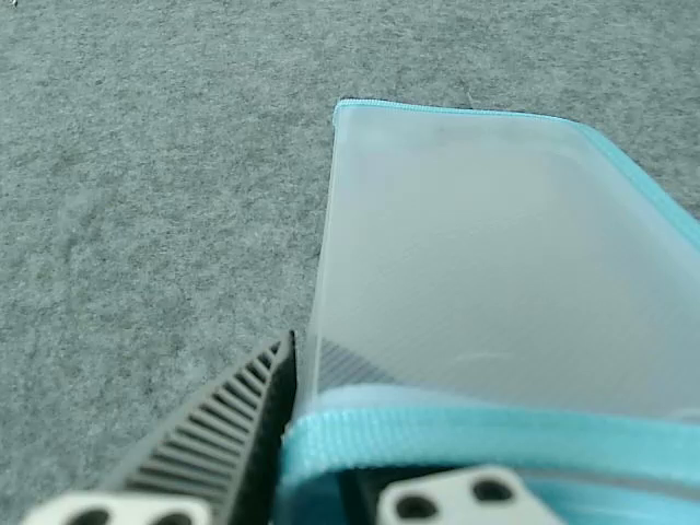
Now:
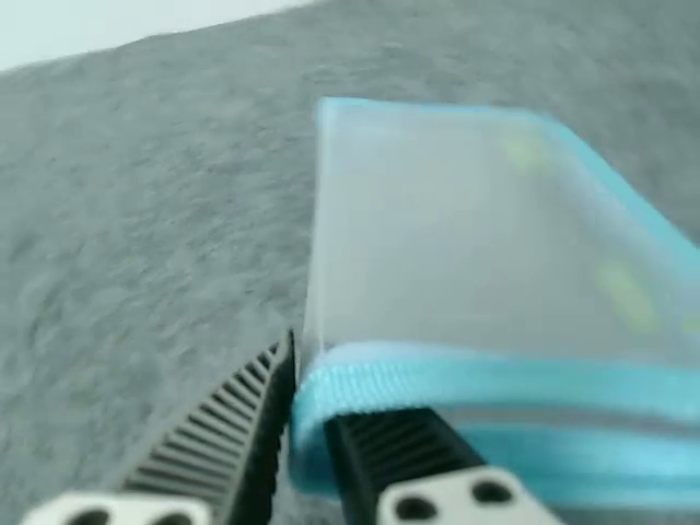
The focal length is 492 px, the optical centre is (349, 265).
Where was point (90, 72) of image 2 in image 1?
out of view
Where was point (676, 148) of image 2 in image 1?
out of view
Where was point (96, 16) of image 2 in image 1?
out of view
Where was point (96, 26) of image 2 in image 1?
out of view
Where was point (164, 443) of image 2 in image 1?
on the gripper
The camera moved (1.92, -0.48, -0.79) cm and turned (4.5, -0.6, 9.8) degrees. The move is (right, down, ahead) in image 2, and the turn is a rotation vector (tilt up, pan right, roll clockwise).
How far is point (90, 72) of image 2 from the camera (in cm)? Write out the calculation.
Same point in image 1: out of view, so can't triangulate
Estimated depth: about 33.8 cm
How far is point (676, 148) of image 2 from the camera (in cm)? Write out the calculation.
Same point in image 1: out of view, so can't triangulate
Estimated depth: about 22.7 cm
